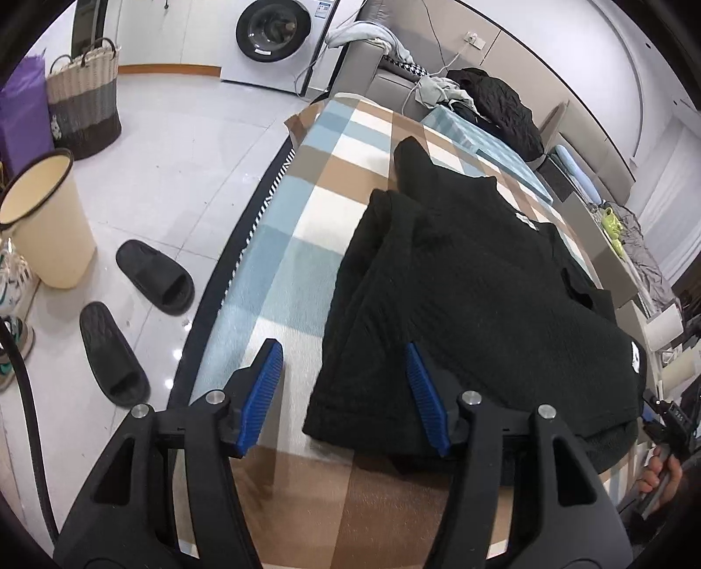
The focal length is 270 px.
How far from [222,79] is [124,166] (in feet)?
3.911

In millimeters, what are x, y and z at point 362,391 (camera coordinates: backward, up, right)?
(-113, -51, 9)

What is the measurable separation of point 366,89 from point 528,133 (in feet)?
3.728

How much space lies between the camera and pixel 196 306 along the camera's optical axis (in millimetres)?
592

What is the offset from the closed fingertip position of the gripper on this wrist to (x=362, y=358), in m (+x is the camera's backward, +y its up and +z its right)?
(0.010, -0.003, 0.009)

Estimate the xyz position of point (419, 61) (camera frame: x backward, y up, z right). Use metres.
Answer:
(-1.475, 1.579, 0.558)

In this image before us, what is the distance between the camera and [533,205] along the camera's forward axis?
0.454 metres

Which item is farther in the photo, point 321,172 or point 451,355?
point 321,172

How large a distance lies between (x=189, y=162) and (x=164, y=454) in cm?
109.4

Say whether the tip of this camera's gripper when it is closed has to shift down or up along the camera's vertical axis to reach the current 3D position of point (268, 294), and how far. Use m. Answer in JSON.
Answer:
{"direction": "up", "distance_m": 0.024}

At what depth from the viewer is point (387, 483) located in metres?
0.107

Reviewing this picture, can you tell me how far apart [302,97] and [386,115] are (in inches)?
59.94

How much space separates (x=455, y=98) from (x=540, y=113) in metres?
1.833

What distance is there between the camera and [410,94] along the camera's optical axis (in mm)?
1288

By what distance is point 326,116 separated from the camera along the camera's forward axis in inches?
12.78

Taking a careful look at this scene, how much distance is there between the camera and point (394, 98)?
52.04 inches

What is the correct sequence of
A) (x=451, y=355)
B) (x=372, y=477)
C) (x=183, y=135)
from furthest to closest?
(x=183, y=135) → (x=451, y=355) → (x=372, y=477)

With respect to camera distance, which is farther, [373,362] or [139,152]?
[139,152]

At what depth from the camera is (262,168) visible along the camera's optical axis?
974mm

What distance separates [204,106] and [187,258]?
1.082 meters

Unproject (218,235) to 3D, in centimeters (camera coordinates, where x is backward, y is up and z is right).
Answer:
(-73.2, 11.8, -36.6)

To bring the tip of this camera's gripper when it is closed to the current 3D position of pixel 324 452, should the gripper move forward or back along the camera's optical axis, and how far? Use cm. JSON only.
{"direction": "back", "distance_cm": 2.0}

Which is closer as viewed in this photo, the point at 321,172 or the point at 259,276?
the point at 259,276

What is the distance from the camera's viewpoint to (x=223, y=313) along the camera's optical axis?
135 mm

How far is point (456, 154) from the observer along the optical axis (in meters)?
0.418

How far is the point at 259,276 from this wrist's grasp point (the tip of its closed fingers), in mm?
65

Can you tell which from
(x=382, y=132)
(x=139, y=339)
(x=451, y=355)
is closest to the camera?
(x=451, y=355)
